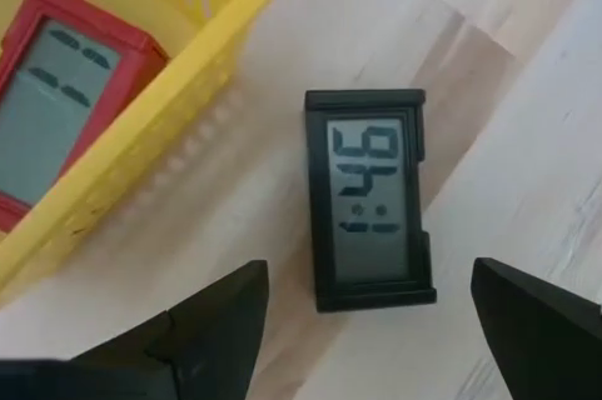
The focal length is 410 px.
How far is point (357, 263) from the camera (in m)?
0.115
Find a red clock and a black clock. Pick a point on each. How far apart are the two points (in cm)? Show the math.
Red clock: pixel (40, 101), depth ≈ 10.7 cm
Black clock: pixel (368, 200), depth ≈ 11.6 cm
Gap in the image plane ≈ 9.2 cm
Depth gap = 11.6 - 10.7 = 0.9 cm
Distance = √(gap in the image plane² + depth gap²) = √(9.2² + 0.9²) = 9.2 cm
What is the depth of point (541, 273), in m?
0.135
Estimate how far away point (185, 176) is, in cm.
12.3
